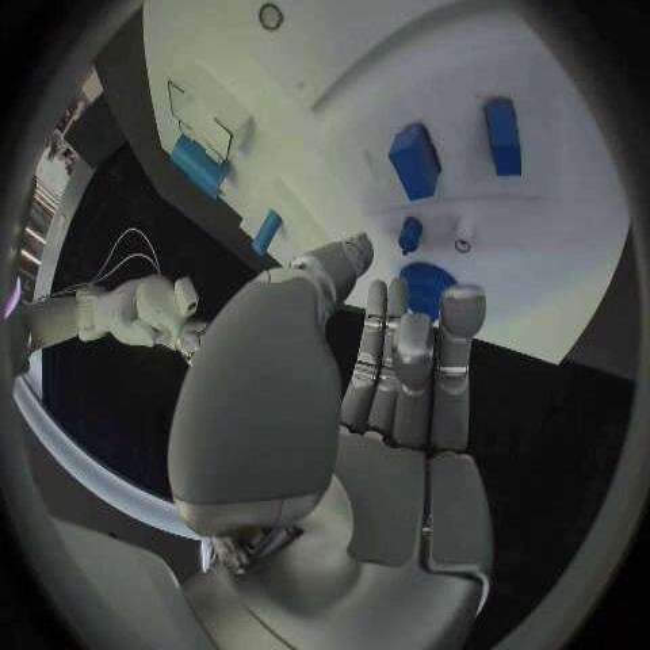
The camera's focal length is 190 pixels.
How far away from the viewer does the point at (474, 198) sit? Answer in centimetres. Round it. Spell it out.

seven centimetres

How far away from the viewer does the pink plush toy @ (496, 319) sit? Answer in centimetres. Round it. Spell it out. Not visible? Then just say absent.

absent

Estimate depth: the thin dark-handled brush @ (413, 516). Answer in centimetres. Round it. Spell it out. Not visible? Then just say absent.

absent

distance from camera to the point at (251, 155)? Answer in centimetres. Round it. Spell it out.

twelve centimetres

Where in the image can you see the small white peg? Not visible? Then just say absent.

(465, 234)

